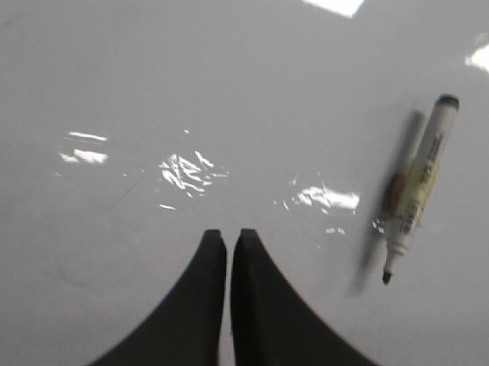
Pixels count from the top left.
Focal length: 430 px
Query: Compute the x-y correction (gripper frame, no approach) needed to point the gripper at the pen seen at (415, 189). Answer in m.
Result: right: 0.118 m; down: 0.055 m
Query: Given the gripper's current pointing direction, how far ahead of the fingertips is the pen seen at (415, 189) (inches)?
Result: 5.8 in
